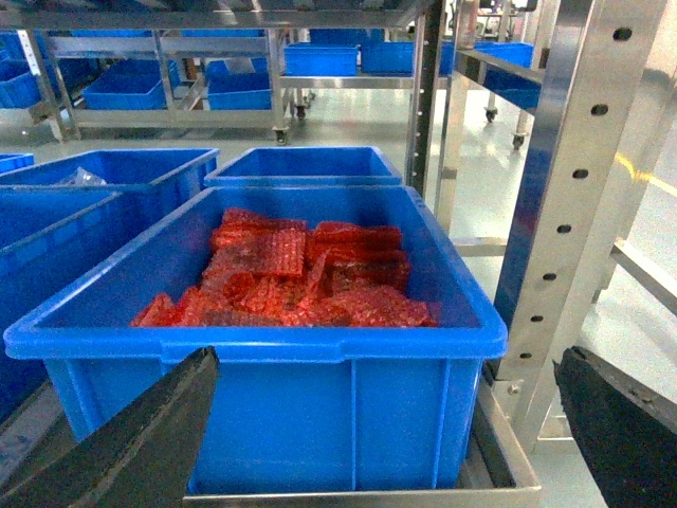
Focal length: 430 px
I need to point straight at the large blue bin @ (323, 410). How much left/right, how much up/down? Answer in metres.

left: 0.028 m and down: 0.180 m

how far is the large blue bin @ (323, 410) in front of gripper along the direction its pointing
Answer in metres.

0.138 m

